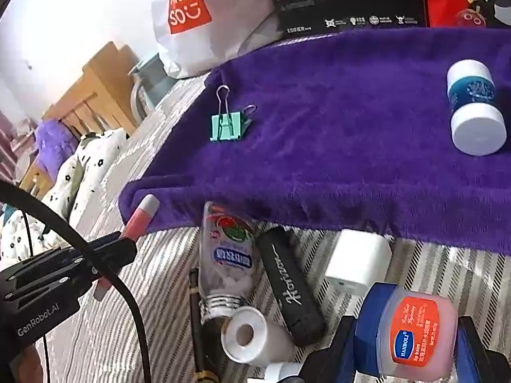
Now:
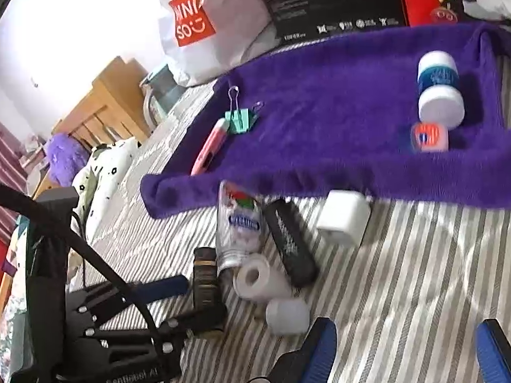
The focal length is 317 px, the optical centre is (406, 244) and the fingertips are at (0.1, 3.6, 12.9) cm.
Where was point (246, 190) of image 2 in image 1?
[236, 214]
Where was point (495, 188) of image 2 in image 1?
out of view
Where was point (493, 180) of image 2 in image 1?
out of view
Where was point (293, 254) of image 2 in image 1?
[294, 304]
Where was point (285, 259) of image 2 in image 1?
[284, 309]
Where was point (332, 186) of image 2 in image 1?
[346, 222]
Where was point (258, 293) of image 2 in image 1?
[252, 357]
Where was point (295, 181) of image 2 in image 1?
[297, 210]
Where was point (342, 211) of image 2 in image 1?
[359, 259]
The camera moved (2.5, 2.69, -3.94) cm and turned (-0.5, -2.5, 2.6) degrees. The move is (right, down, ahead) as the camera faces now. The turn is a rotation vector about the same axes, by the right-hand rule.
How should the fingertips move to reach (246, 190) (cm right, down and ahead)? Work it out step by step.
Match in image 1: (236, 214)
Lens distortion: too large to triangulate
Estimated depth ≈ 23.1 cm
Right of the camera ≈ -13.0 cm
Down from the camera ≈ -4.4 cm
Offset = (right, down, depth) − fingertips = (-13.0, -4.4, 23.1) − (0.1, 3.6, 12.9) = (-13.1, -8.0, 10.2) cm
Is that point where the fingertips would close? no
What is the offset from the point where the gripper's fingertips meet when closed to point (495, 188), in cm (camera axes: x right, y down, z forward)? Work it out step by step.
Match in image 1: out of view, so can't triangulate
Estimated depth ≈ 19.4 cm
Right of the camera ≈ 5.7 cm
Down from the camera ≈ -3.5 cm
Offset = (right, down, depth) − fingertips = (5.7, -3.5, 19.4) − (0.1, 3.6, 12.9) = (5.6, -7.1, 6.5) cm
Is that point where the fingertips would close? no
